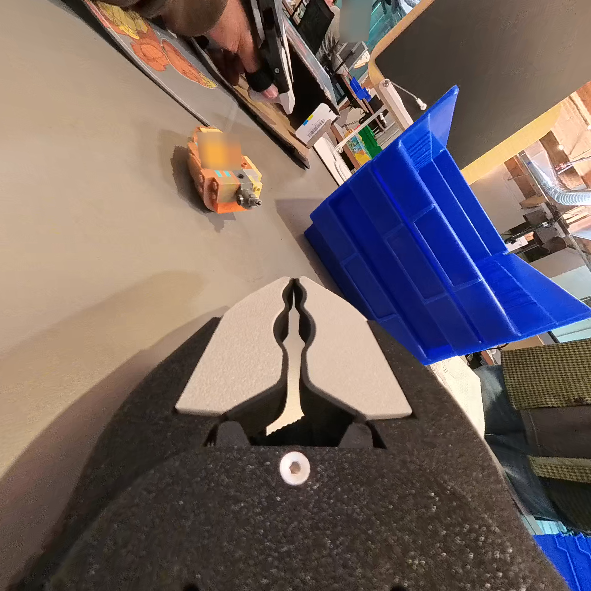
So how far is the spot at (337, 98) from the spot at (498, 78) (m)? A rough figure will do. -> 5.08
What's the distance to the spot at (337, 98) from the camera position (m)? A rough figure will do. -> 4.45
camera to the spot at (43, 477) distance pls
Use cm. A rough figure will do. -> 8
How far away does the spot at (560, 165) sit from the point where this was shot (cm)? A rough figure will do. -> 463
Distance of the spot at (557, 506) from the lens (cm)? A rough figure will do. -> 63
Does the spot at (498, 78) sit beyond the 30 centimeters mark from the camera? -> Yes.
